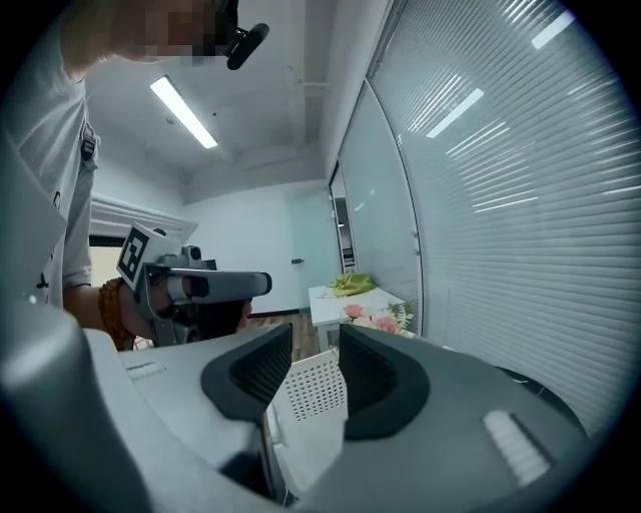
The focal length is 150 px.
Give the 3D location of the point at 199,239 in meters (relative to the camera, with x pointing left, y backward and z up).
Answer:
(2.626, -2.829, 0.303)

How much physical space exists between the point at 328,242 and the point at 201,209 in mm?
2889

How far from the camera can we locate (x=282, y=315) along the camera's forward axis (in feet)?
9.76

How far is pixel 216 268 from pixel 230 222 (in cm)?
100.5

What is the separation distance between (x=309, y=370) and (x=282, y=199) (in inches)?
118.12

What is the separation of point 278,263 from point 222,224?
1.46 m

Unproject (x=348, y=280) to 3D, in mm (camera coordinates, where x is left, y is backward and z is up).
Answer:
(-256, -1314, -233)

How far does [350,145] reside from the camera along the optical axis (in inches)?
55.68

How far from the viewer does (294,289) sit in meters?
2.97

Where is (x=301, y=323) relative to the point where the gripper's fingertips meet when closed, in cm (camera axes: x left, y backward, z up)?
(30.6, -250.9, -121.6)

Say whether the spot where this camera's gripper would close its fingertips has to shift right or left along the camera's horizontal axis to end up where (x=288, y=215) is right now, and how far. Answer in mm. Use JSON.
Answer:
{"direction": "left", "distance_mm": 586}

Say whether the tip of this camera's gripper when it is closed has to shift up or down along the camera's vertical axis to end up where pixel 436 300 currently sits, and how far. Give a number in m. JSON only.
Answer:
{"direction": "down", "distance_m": 0.192}

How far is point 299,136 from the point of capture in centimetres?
256.4

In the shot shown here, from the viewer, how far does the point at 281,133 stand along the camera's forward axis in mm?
2497

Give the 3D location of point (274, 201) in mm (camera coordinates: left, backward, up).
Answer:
(883, -2877, 1037)

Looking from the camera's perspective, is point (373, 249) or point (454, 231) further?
point (373, 249)

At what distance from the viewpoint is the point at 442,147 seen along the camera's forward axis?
466 millimetres

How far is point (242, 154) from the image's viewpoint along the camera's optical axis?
278.6 centimetres

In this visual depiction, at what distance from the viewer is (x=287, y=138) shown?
8.782 feet

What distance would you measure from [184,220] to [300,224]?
2.40 m

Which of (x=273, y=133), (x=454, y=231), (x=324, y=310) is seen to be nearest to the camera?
(x=454, y=231)

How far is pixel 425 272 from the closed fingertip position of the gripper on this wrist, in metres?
0.86

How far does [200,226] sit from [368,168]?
135.95 inches

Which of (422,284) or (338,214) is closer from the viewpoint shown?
(422,284)

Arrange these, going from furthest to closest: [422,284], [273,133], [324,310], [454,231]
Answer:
1. [273,133]
2. [324,310]
3. [422,284]
4. [454,231]

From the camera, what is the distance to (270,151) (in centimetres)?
281.1

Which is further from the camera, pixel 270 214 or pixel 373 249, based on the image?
pixel 270 214
